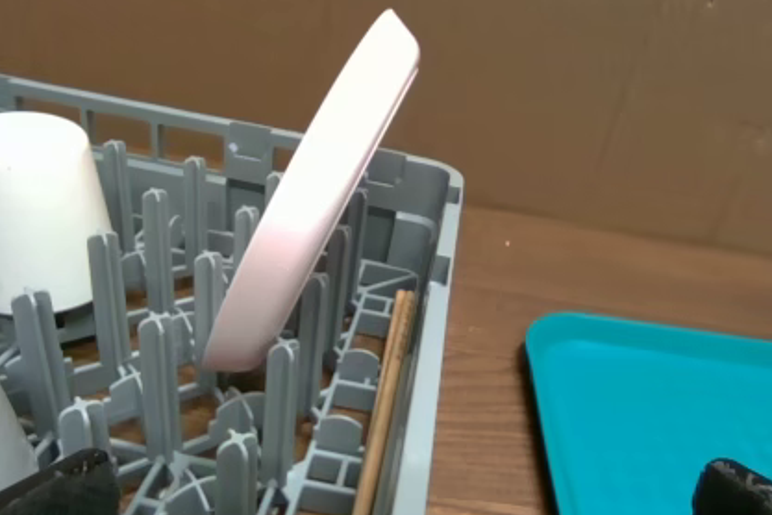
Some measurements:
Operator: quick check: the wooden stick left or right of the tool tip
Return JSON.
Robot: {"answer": "left"}
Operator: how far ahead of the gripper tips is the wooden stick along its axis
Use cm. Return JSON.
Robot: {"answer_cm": 17.7}
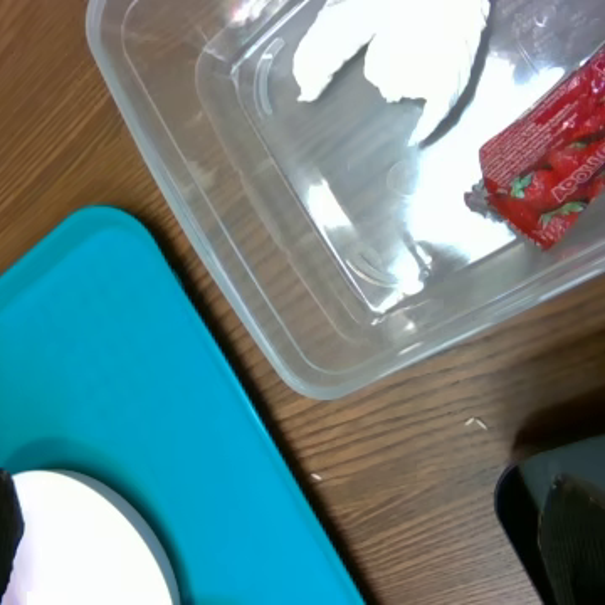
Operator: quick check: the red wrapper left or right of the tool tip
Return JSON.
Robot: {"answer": "right"}
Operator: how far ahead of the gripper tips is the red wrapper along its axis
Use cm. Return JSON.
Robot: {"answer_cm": 14.9}
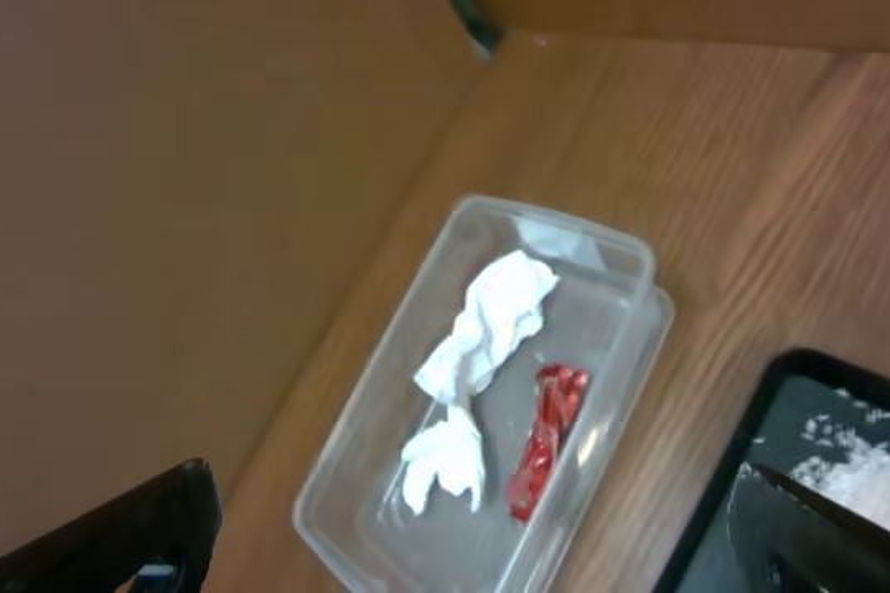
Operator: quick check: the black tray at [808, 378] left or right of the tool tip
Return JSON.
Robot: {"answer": "right"}
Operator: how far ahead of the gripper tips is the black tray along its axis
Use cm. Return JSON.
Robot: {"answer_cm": 25.9}
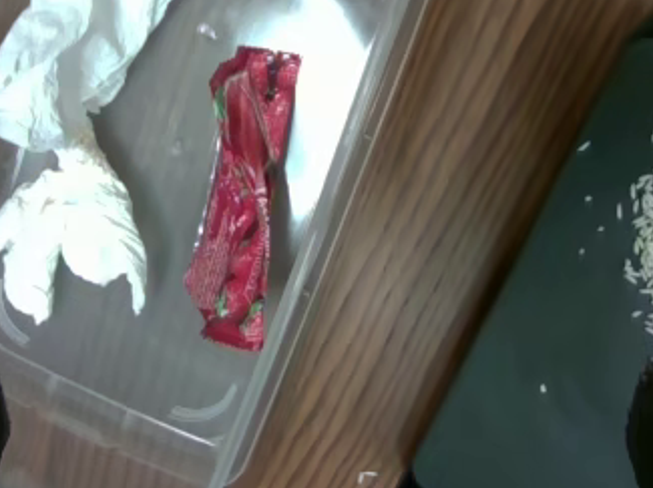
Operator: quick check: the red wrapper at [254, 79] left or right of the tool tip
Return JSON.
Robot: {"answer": "left"}
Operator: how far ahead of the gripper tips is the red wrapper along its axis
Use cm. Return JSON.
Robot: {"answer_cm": 22.2}
